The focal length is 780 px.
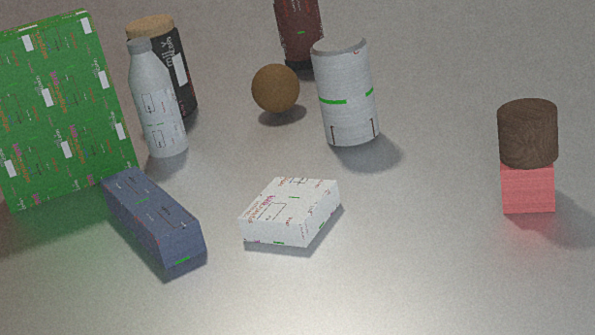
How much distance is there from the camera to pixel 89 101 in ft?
3.080

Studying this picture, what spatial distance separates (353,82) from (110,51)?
0.757 metres

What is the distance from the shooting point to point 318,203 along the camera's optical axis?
773mm

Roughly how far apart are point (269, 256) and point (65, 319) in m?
0.202

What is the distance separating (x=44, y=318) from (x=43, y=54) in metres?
0.324

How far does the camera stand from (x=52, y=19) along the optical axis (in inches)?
36.48

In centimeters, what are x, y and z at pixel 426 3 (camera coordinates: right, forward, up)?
(22.9, 139.6, 29.0)

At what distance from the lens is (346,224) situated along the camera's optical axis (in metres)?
0.780

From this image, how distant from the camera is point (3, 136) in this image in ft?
2.989

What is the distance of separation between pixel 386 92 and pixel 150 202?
1.294 feet

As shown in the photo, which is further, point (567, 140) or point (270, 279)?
point (567, 140)

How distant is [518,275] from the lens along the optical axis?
65.6cm

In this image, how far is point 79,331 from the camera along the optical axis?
0.701 meters

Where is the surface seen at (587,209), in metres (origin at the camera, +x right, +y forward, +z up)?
(0.269, 0.726, -0.039)

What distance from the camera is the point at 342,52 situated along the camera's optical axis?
2.883 ft

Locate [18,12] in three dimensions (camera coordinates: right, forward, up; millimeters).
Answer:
(-717, 2006, 399)

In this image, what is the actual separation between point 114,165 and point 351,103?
31.1 cm

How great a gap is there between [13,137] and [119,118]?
5.01 inches

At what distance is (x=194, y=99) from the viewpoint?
113.0cm
